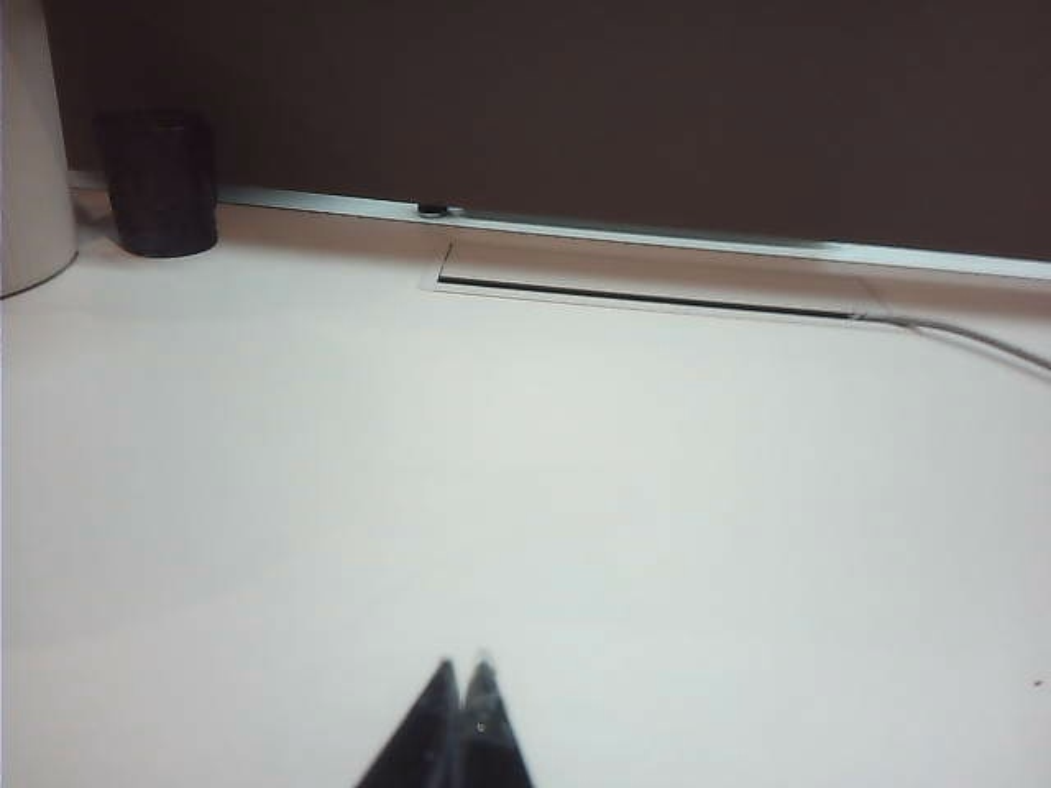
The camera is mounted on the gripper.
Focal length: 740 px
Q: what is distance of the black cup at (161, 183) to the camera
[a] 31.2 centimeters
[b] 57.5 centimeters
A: b
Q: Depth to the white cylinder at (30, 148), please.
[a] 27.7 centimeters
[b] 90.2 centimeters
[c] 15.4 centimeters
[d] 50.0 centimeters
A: d
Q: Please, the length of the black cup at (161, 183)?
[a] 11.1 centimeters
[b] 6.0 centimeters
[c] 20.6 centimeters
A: a
